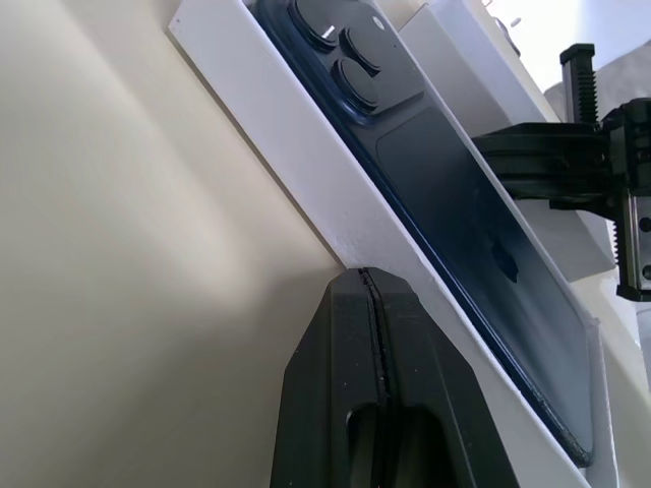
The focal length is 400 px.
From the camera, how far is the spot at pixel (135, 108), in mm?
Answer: around 99 mm
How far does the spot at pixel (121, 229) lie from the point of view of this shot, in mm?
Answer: around 84 mm
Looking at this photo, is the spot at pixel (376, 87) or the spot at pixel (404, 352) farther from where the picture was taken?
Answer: the spot at pixel (376, 87)
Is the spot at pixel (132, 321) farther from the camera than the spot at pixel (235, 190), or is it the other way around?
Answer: the spot at pixel (235, 190)
